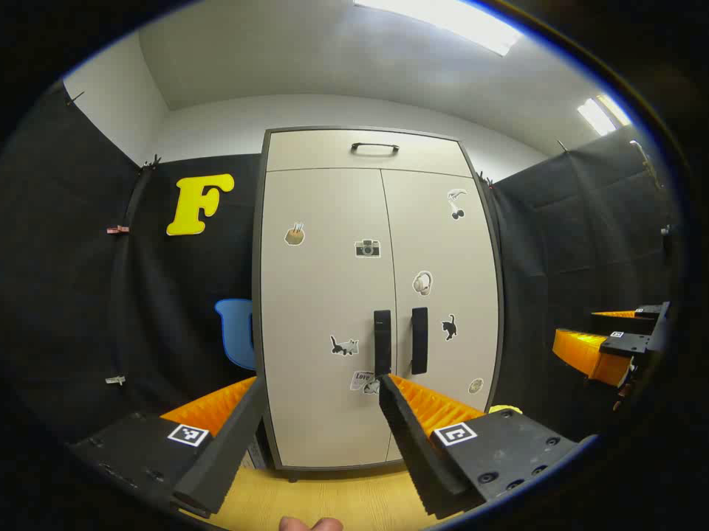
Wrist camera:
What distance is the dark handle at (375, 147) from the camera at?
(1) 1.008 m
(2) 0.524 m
(2) 0.524 m
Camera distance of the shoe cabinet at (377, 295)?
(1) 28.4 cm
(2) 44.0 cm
(2) 44.0 cm
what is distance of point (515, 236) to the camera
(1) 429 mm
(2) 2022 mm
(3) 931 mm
(3) 931 mm
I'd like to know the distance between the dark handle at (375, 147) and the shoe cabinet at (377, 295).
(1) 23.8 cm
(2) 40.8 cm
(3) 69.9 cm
(2) 40.8 cm
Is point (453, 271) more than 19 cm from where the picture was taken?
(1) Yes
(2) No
(1) Yes
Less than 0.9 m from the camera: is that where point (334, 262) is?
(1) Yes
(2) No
(1) Yes
